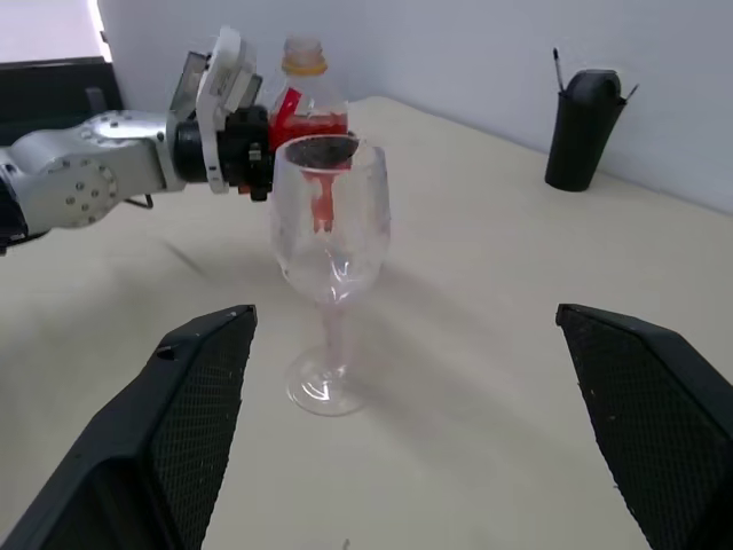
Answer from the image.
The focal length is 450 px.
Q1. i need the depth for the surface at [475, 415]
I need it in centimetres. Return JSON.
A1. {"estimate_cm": 32.3}

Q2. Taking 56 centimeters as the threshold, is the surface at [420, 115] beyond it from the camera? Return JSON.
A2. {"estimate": true}

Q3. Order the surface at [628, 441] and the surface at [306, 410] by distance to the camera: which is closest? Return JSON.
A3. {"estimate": "surface at [628, 441]"}

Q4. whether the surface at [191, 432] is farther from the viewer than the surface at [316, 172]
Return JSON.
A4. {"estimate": false}

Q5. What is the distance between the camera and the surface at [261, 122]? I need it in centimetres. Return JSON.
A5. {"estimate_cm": 35.0}

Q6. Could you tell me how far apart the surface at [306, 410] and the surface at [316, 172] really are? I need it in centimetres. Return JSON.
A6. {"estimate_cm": 17.6}

